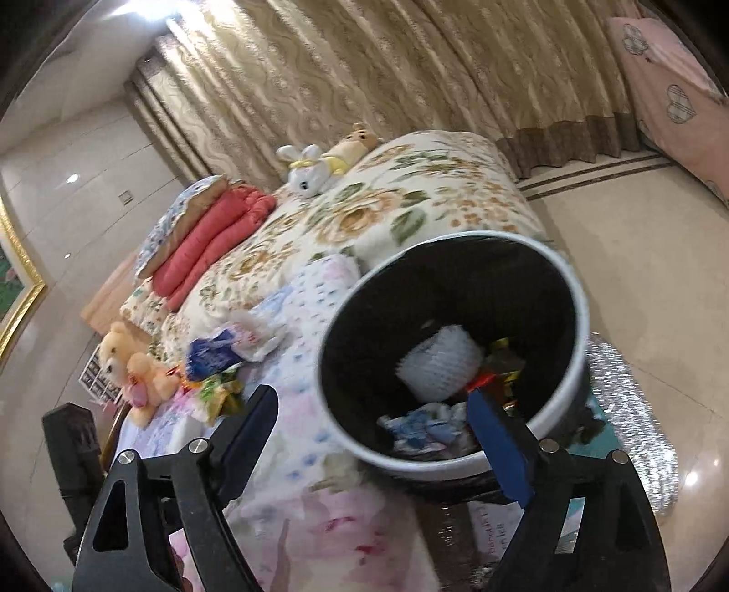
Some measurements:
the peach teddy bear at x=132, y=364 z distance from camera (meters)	0.423
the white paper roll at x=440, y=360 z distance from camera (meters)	0.259
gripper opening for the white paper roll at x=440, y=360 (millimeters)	82
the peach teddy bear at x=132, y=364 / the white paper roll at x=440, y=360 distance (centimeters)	59.3
